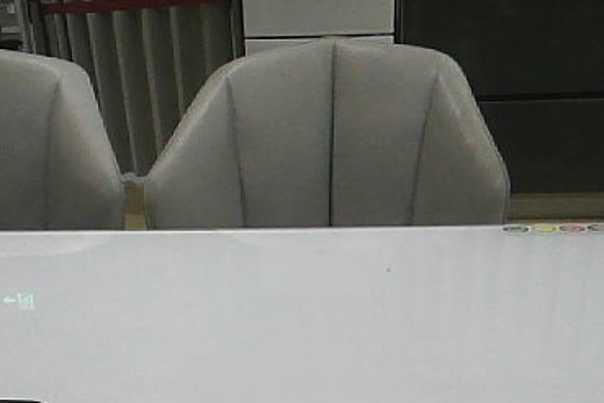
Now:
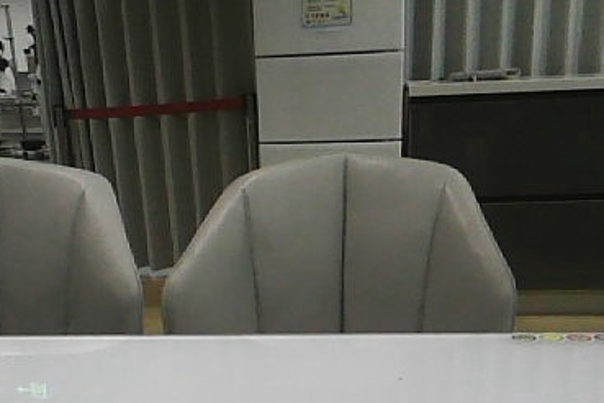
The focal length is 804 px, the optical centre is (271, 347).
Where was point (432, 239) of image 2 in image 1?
[424, 130]
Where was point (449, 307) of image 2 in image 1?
[439, 201]
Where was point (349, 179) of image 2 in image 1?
[337, 66]
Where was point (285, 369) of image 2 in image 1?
[271, 261]
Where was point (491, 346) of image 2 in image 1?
[482, 236]
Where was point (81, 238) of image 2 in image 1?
[58, 130]
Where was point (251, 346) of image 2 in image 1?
[236, 239]
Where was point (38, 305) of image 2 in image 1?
[16, 202]
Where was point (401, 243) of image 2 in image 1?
[392, 134]
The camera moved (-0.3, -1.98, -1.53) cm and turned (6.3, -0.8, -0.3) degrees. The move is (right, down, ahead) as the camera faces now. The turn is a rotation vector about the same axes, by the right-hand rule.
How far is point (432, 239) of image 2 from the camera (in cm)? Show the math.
In image 1: (424, 130)
Lens distortion: small
With the camera's turn undone = (424, 130) rotated by (-6.3, 0.8, 0.3) degrees = (433, 223)
Parallax in y = 223 − 239 = -16 px
Pixels from centre = 223 − 347 = -124 px
Depth = (focal length × move down − pixels from centre × move ahead) / parallax = (804 × (-1.98) − (-124) × (-1.53)) / (-16) = (-1591.92 − 189.72) / (-16) = -1781.64 / (-16) = 111.4 cm
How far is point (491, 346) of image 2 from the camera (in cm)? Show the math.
In image 1: (482, 236)
Lens distortion: small
With the camera's turn undone = (482, 236) rotated by (-6.3, 0.8, 0.3) degrees = (492, 326)
Parallax in y = 326 − 346 = -20 px
Pixels from centre = 326 − 347 = -21 px
Depth = (focal length × move down − pixels from centre × move ahead) / parallax = (804 × (-1.98) − (-21) × (-1.53)) / (-20) = (-1591.92 − 32.13) / (-20) = -1624.05 / (-20) = 81.2 cm
